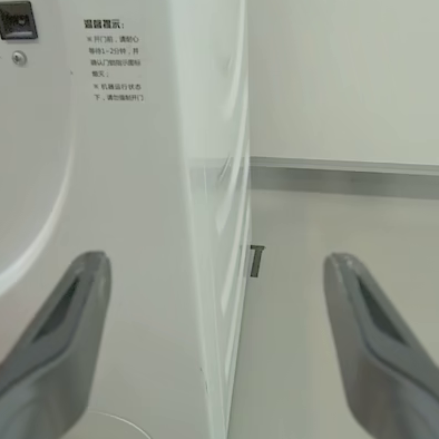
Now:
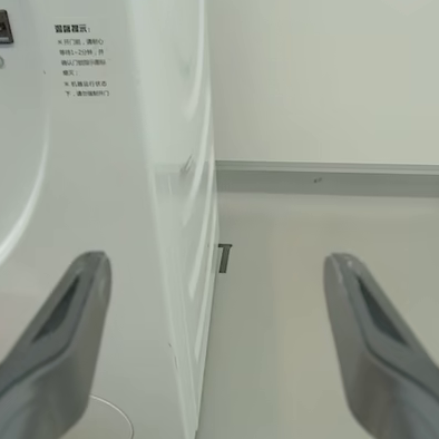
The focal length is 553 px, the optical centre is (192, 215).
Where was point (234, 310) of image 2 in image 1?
[266, 318]
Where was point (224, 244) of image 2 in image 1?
[256, 246]
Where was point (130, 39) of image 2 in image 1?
[170, 37]
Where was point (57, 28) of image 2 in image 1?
[86, 23]
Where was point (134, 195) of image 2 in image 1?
[168, 210]
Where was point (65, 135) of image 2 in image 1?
[93, 142]
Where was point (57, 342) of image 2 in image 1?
on the gripper
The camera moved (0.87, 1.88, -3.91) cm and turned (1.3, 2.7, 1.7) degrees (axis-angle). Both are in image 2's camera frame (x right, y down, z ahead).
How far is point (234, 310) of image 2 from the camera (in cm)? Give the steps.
Match in image 1: (266, 318)
Lens distortion: small
Without the rotation = (266, 318) rotated by (-1.3, -2.7, -1.7) degrees = (243, 329)
Shift in y = 329 - 310 = 19 px
Pixels from centre = 329 - 215 = 114 px
Depth = (focal length * move down - pixels from centre * move ahead) / shift = (553 * 1.88 - 114 * (-3.91)) / 19 = (1039.64 - (-445.74)) / 19 = 1485.38 / 19 = 78.2 cm
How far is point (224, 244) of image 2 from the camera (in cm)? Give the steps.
Match in image 1: (256, 246)
Lens distortion: small
Without the rotation = (256, 246) rotated by (-1.3, -2.7, -1.7) degrees = (231, 257)
Shift in y = 257 - 244 = 13 px
Pixels from centre = 257 - 215 = 42 px
Depth = (focal length * move down - pixels from centre * move ahead) / shift = (553 * 1.88 - 42 * (-3.91)) / 13 = (1039.64 - (-164.22)) / 13 = 1203.86 / 13 = 92.6 cm
